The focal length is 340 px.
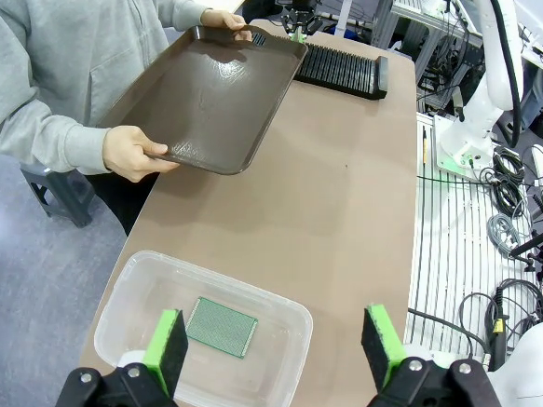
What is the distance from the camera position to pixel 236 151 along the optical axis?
0.552 metres

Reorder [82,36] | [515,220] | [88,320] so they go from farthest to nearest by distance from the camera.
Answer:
[88,320], [515,220], [82,36]

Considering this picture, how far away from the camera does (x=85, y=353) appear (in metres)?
0.528

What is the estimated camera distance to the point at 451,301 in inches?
30.66

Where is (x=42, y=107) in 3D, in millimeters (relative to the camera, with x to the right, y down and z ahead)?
(-406, -172, 483)

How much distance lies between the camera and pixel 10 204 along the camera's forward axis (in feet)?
5.200

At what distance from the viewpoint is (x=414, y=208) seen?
0.748 m

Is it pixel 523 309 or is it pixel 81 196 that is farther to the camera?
pixel 81 196

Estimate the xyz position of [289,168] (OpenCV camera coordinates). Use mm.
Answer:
(40, -81, 767)

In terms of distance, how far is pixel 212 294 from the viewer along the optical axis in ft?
1.997

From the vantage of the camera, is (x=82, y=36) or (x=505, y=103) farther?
(x=505, y=103)

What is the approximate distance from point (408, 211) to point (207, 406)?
59.2cm

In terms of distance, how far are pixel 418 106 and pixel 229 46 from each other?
71.63 inches

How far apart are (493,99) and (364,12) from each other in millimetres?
2744

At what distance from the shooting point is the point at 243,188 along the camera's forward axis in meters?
0.731

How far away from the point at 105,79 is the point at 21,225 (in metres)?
1.491

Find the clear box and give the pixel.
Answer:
(208, 274)

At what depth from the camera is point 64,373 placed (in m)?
1.206
